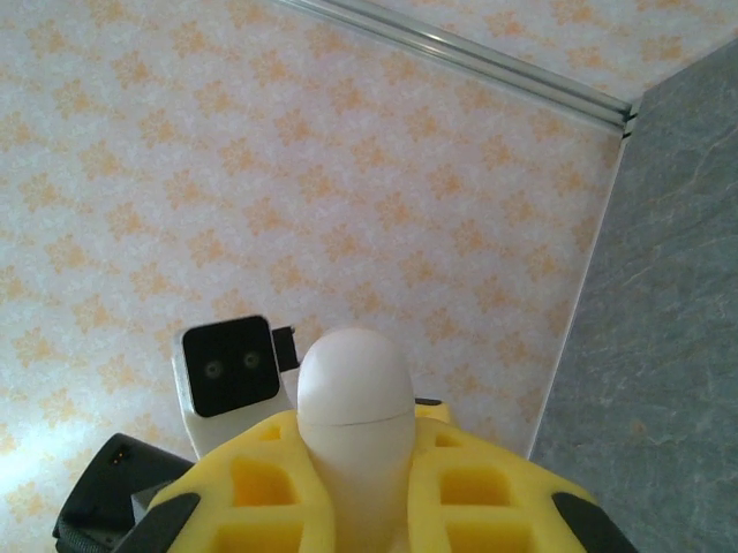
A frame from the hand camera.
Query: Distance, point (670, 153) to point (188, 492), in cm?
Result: 62.8
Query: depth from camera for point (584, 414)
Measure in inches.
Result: 21.0
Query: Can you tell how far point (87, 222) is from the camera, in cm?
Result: 65.3
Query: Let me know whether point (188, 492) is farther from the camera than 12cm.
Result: no
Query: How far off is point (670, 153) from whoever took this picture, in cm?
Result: 53.2
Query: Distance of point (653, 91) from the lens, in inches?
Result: 24.1
